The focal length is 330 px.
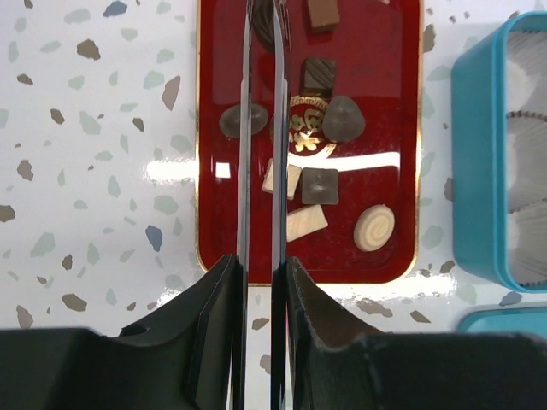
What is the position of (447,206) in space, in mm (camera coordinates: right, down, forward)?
(138, -1, 271)

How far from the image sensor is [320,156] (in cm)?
26.5

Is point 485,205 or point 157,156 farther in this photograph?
point 157,156

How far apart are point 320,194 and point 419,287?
11.6cm

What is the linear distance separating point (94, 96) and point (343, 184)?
0.690ft

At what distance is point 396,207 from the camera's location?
0.27 meters

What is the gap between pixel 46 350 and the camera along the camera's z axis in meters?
0.03

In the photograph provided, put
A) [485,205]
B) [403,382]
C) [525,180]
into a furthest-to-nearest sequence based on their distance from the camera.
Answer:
[525,180], [485,205], [403,382]

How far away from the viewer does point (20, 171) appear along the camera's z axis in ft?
0.87

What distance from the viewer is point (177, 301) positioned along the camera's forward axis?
0.09 meters

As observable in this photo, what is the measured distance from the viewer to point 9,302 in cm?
26.7

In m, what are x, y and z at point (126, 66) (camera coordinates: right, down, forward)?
(-0.121, -0.113, 0.263)

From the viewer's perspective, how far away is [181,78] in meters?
0.26

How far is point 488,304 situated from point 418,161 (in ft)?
0.45

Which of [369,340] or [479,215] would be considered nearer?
[369,340]

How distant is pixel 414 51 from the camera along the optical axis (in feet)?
0.82

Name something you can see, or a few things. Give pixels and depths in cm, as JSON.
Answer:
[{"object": "chocolate", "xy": [344, 120], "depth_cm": 24.6}, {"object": "red tray", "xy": [395, 102], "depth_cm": 26.5}]

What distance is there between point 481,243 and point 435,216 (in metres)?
0.04
